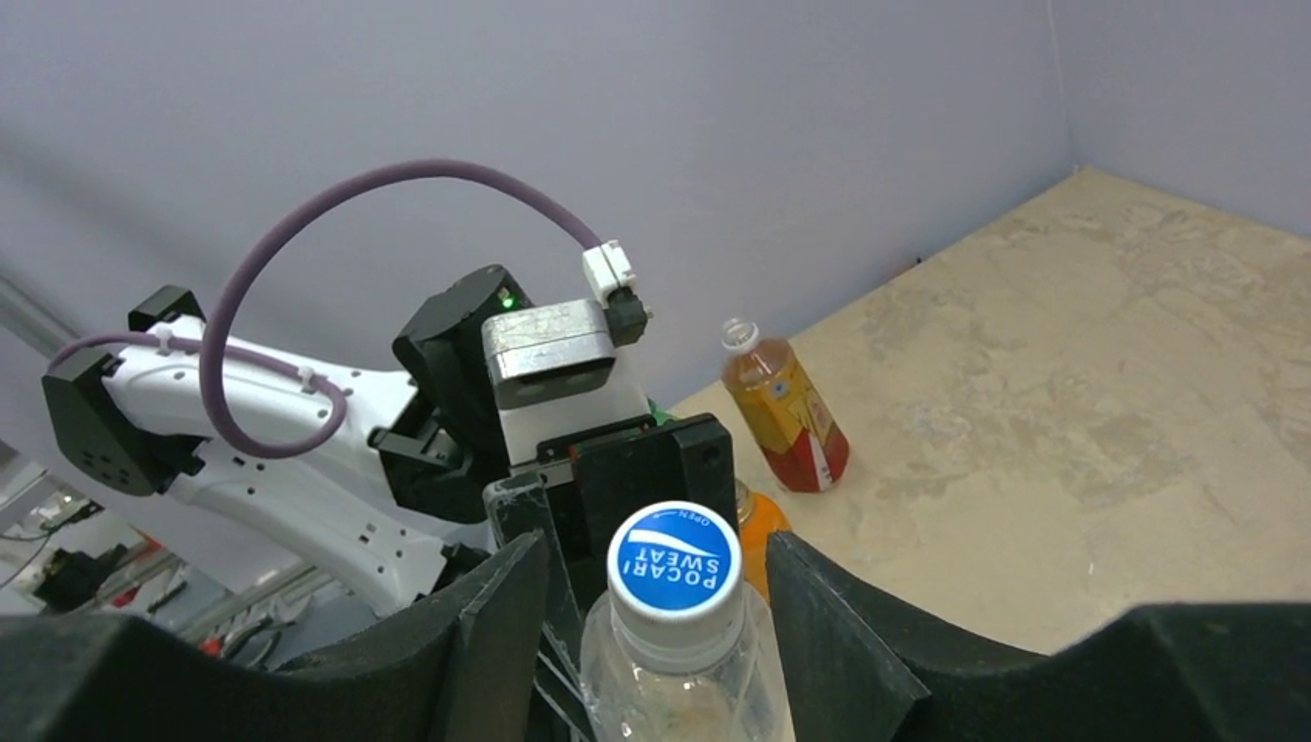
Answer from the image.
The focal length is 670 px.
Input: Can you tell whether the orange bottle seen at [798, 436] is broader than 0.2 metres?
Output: no
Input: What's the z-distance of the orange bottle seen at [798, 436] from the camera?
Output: 57.5 centimetres
